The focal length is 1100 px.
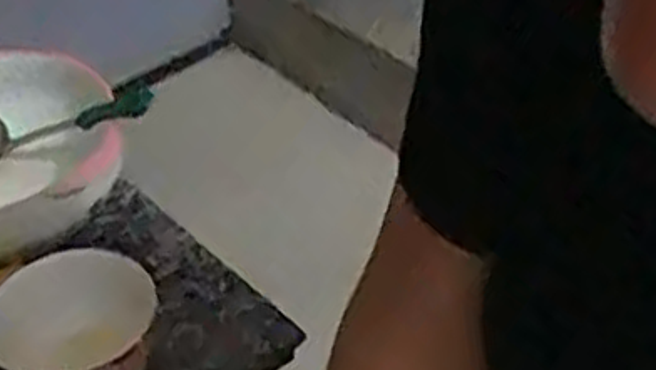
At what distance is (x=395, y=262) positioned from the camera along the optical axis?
0.456 meters

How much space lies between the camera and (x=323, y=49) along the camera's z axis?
1977mm

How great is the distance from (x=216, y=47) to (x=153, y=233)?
5.327 ft

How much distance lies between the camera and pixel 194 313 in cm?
74.5

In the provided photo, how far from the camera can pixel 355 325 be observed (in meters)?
0.472

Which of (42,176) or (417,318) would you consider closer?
(417,318)

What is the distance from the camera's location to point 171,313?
739 mm

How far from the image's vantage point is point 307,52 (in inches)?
77.62

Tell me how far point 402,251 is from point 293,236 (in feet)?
6.088

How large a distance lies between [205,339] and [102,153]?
0.158m

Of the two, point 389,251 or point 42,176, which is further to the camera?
point 42,176

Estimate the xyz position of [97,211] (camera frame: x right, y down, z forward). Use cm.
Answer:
(-16.8, 2.0, 80.2)

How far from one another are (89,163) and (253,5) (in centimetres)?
120.8

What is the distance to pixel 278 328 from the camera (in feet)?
2.444

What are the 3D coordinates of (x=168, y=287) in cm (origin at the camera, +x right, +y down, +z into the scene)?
(-11.2, 7.2, 76.9)

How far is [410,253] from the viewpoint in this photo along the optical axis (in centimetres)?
44.8

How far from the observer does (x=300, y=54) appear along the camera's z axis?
6.446 ft

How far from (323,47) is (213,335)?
4.237 ft

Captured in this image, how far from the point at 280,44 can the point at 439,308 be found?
154.1cm

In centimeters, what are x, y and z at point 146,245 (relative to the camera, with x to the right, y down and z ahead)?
(-13.3, 4.4, 80.2)
